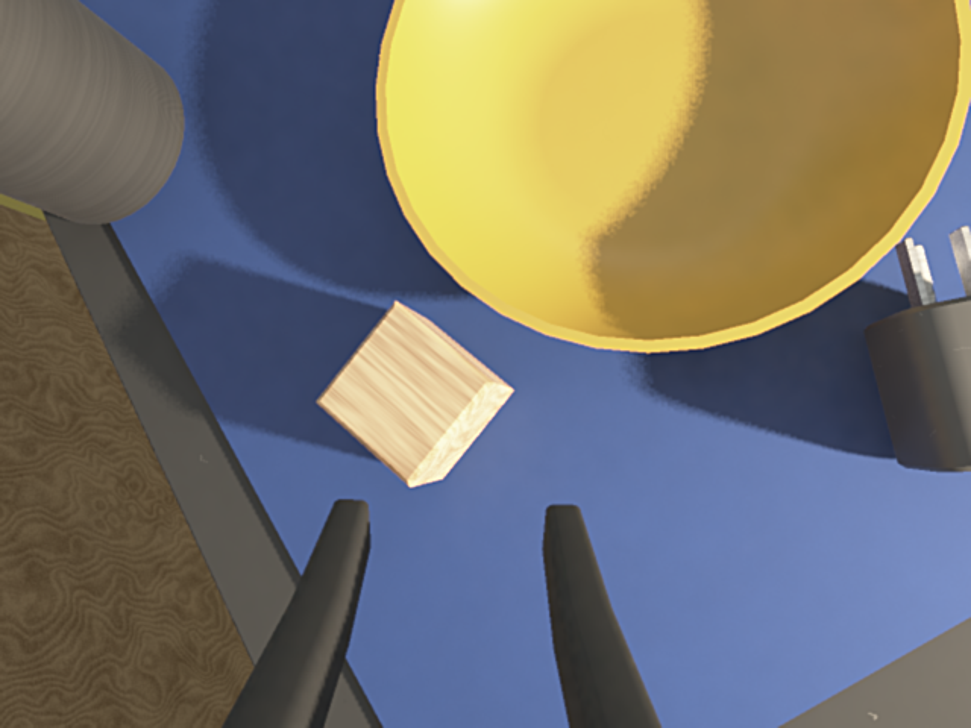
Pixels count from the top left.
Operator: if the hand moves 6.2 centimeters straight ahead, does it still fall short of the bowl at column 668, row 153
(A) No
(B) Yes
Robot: B
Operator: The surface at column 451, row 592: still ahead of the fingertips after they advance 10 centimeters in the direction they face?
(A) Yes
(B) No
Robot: B
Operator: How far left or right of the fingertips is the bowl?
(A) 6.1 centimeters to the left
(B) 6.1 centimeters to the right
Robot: B
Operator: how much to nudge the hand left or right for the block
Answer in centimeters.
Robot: 1.4 centimeters to the left
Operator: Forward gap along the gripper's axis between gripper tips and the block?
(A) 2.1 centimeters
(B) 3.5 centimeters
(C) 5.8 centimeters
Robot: C
